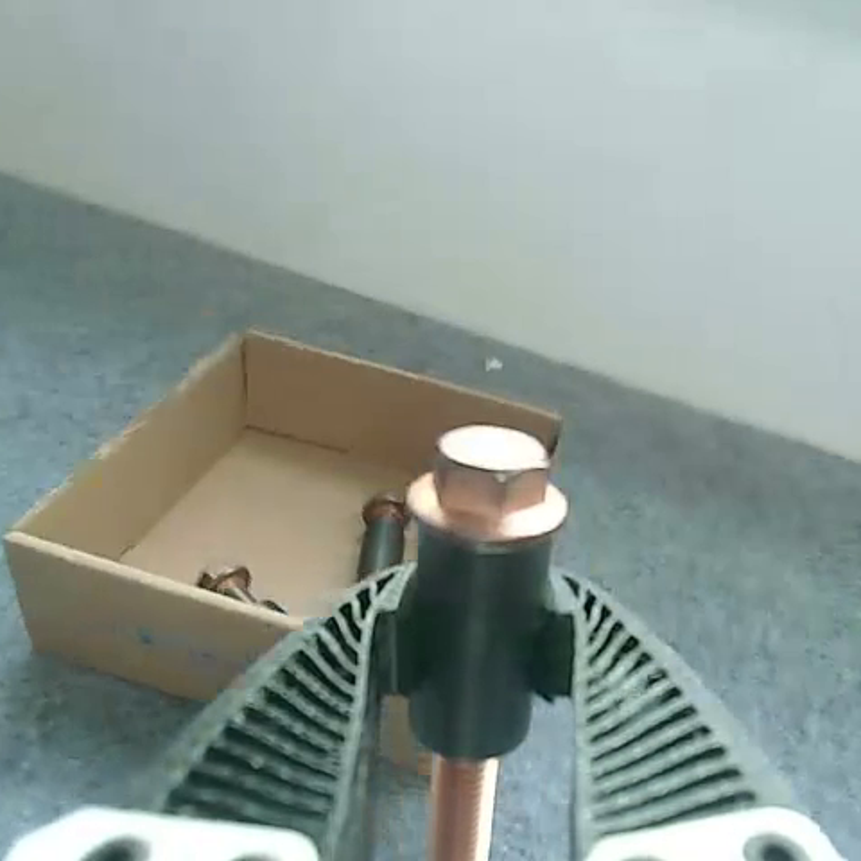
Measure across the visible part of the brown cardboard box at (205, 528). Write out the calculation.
Physical size ≈ 17.4 cm
Edge pixels: (39, 650), (415, 376)
Apparent size = sqrt((415 - 39)^2 + (650 - 376)^2) = 465 px
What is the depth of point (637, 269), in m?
0.466
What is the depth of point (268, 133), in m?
0.510
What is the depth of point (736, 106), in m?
0.408
